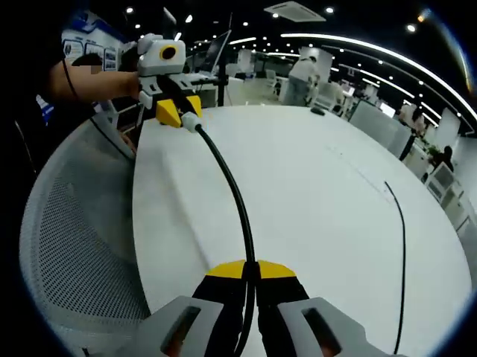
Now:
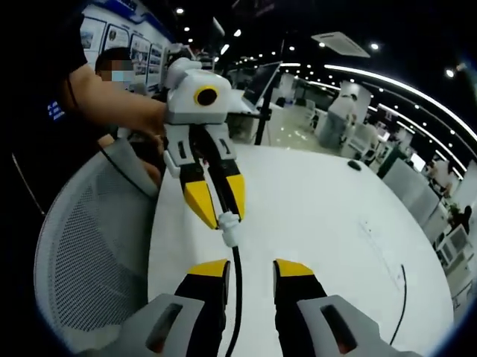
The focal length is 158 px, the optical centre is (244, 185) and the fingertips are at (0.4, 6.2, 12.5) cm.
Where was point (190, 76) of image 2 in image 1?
[156, 42]
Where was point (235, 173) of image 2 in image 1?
[193, 95]
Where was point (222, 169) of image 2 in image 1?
[183, 94]
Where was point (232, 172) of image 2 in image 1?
[190, 94]
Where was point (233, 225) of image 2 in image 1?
[192, 117]
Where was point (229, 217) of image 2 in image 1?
[189, 114]
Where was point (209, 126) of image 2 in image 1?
[171, 75]
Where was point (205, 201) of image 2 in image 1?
[171, 109]
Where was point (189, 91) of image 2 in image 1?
[156, 50]
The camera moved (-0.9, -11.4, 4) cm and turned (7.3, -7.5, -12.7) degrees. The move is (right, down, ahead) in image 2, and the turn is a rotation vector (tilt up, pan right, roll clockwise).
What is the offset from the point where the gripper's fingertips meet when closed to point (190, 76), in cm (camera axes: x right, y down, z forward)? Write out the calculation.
Match in image 1: (156, 42)
Lens distortion: too large to triangulate
Depth by eye ≈ 13.3 cm
Right of the camera ≈ -5.7 cm
Down from the camera ≈ -11.6 cm
From the fingertips = (right, down, depth) - fingertips = (-5.7, -11.6, 13.3) - (0.4, 6.2, 12.5) = (-6.1, -17.8, 0.8) cm
Between the fingers? no
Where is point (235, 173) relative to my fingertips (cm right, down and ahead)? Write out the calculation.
Match in image 1: (193, 95)
Lens distortion: too large to triangulate
Depth by eye ≈ 17.6 cm
Right of the camera = (x - centre x) · depth / focal length = (235 - 244) · 17.6 / 158 = -1.0 cm
Down from the camera = (y - centre y) · depth / focal length = (173 - 185) · 17.6 / 158 = -1.3 cm
From the fingertips = (right, down, depth) - fingertips = (-1.0, -1.3, 17.6) - (0.4, 6.2, 12.5) = (-1.4, -7.5, 5.1) cm
Between the fingers? no
